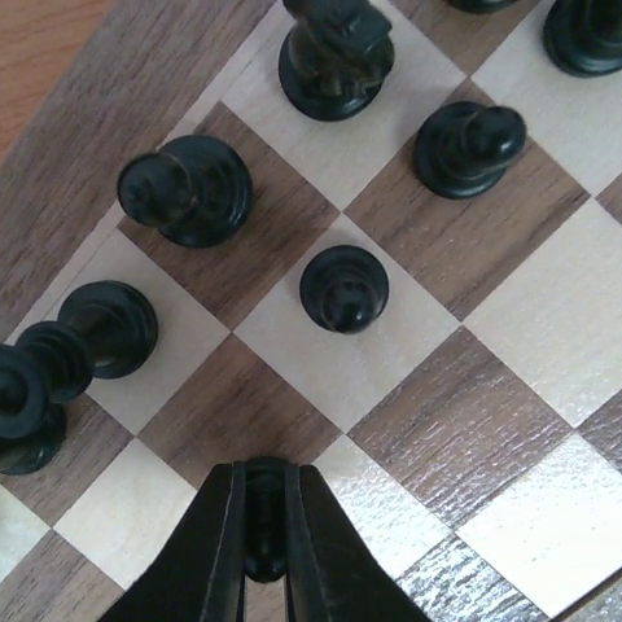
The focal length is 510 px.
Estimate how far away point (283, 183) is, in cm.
9.2
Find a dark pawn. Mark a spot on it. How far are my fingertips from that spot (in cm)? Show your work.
Where the fingertips would meet: pixel (267, 496), depth ≈ 9.5 cm
Dark pawn: pixel (468, 143), depth ≈ 6.8 cm
Ahead = object depth − fingertip depth = 6.8 − 9.5 = -2.7 cm
Right of the fingertips ≈ 2.7 cm
Down from the fingertips ≈ -5.7 cm
Total distance = √(ahead² + right² + down²) = √((-2.7)² + 2.7² + (-5.7)²) = 6.9 cm
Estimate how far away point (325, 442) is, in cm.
10.0
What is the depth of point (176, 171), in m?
0.06
